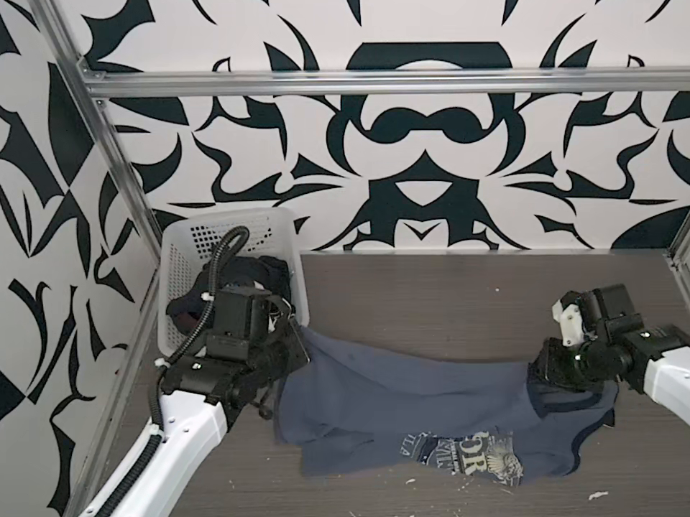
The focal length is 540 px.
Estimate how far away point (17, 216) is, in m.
0.811
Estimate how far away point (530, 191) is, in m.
1.175
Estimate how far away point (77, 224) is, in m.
0.965
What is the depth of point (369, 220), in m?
1.218
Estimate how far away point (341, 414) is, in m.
0.893
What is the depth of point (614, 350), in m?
0.637
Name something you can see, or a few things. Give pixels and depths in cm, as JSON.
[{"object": "white plastic laundry basket", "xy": [187, 245], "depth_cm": 117.0}, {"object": "dark navy tank top", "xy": [270, 275], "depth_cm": 106.5}]
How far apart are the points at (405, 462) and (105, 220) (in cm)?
74.0
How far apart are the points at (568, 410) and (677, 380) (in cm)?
39.4
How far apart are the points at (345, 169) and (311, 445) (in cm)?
55.7
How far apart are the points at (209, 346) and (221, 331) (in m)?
0.024
